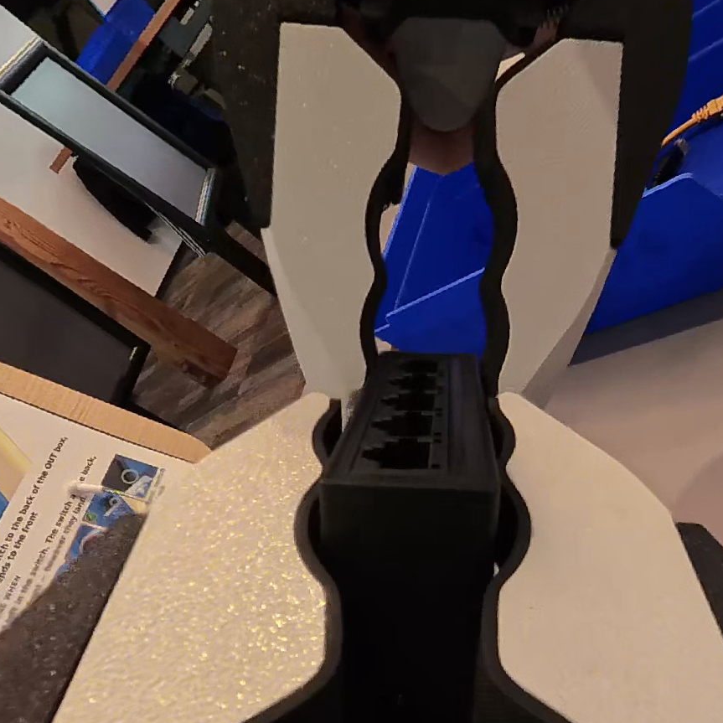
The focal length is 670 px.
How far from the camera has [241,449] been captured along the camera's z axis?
10.9cm

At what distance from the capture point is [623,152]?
142 millimetres

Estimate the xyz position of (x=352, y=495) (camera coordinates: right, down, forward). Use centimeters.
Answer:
(-0.1, 1.8, 8.5)

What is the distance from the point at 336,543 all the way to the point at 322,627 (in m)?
0.01

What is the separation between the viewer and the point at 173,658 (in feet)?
0.23

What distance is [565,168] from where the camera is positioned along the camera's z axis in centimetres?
14.3

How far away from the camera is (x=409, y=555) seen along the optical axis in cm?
8.6

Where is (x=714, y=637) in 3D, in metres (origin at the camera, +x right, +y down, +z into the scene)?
(0.040, 0.032, 0.070)

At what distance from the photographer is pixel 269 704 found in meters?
0.07

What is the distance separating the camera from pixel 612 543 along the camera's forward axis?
0.09 metres

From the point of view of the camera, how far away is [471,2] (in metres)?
0.15

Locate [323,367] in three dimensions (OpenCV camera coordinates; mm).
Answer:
(-8, 3, 152)

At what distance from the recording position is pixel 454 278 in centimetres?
65.0
